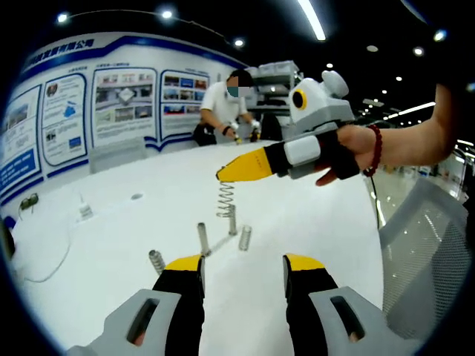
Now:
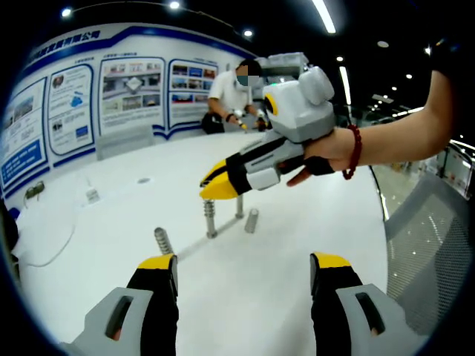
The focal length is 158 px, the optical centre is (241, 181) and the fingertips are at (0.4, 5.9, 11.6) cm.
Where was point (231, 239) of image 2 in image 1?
[225, 257]
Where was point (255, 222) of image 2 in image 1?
[248, 239]
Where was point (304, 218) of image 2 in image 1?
[298, 232]
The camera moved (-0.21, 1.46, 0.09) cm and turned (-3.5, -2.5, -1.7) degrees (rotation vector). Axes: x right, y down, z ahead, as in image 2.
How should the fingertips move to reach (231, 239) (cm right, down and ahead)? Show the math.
Same point in image 1: (225, 257)
Lens distortion: small
Without the rotation = (225, 257) rotated by (3.5, 2.5, 1.7) degrees = (230, 245)
Shift in y = 245 - 239 = 6 px, too small to triangulate
Depth ≈ 22.7 cm
Right of the camera ≈ -1.5 cm
Down from the camera ≈ 8.8 cm
From the fingertips = (right, down, depth) - fingertips = (-1.5, 8.8, 22.7) - (0.4, 5.9, 11.6) = (-1.9, 2.9, 11.1) cm
Between the fingers? no
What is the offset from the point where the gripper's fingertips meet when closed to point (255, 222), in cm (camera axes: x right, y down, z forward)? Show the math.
Same point in image 1: (248, 239)
Lens distortion: small
Without the rotation = (248, 239) rotated by (3.5, 2.5, 1.7) degrees = (253, 229)
Shift in y = 229 - 222 = 7 px, too small to triangulate
Depth ≈ 25.4 cm
Right of the camera ≈ 2.4 cm
Down from the camera ≈ 6.8 cm
From the fingertips = (right, down, depth) - fingertips = (2.4, 6.8, 25.4) - (0.4, 5.9, 11.6) = (2.0, 0.9, 13.8) cm
Between the fingers? no
